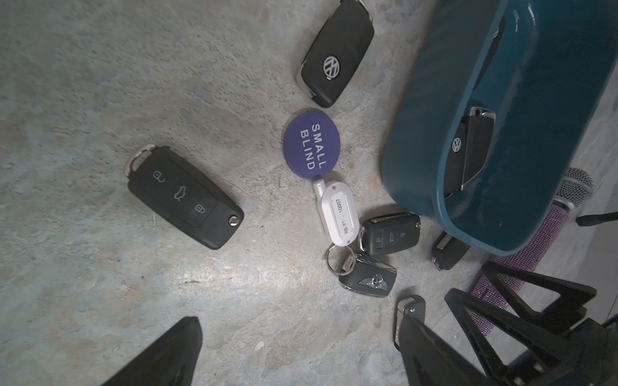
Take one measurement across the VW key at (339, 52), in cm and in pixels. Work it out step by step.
Real size ≈ 3.4 cm
Edges: (315, 38), (359, 64)
Size in the image = sqrt((359 - 315)^2 + (64 - 38)^2) = 51 px
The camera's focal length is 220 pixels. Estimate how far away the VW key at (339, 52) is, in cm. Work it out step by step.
Depth = focal length * real size / size in the image = 220 * 3.4 / 51 = 14.7 cm
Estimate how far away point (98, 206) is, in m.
0.123
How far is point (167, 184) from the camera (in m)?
0.120
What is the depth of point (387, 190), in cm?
19.8
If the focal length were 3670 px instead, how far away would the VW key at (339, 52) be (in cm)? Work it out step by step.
Depth = focal length * real size / size in the image = 3670 * 3.4 / 51 = 244.7 cm
